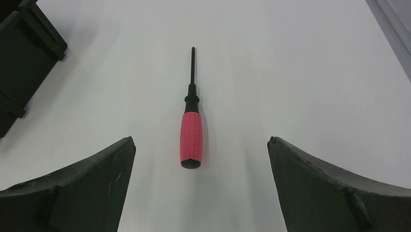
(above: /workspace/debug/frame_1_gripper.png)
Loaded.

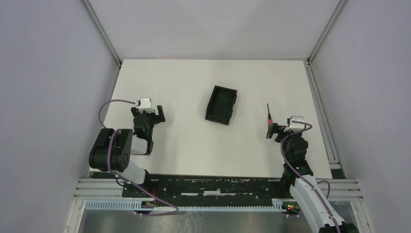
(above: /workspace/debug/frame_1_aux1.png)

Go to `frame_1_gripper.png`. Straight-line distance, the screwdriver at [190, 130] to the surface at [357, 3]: 30.6cm.
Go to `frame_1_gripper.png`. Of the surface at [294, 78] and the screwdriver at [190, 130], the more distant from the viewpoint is the surface at [294, 78].
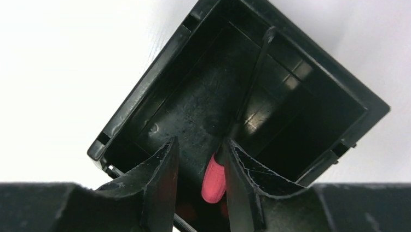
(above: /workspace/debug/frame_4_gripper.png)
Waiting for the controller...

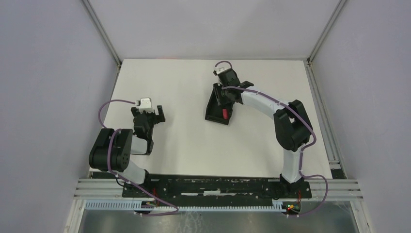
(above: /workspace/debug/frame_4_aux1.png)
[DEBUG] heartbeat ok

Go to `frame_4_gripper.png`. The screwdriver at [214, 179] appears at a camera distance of 19.8cm.
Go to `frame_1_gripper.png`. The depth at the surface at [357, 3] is 33.2cm.
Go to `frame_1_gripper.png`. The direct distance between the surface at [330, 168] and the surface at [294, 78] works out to 20.1cm.
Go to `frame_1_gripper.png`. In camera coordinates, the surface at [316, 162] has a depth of 10.1cm.
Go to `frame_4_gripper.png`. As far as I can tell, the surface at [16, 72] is 22.7cm from the camera.
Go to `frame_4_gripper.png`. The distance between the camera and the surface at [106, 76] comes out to 22.0cm.
